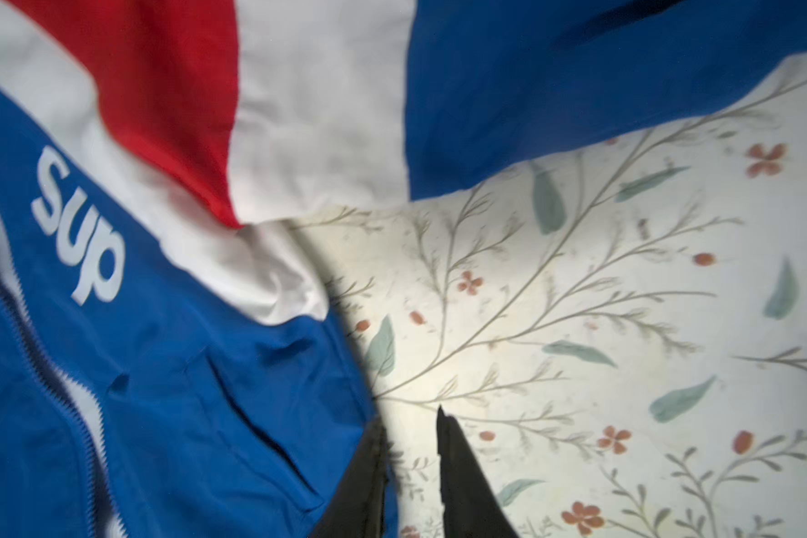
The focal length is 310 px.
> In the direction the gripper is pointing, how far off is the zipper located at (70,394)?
8.3 cm ahead.
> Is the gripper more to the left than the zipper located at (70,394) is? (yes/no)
no
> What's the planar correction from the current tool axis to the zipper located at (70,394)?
Move 23.7 cm to the left and 8.0 cm down.
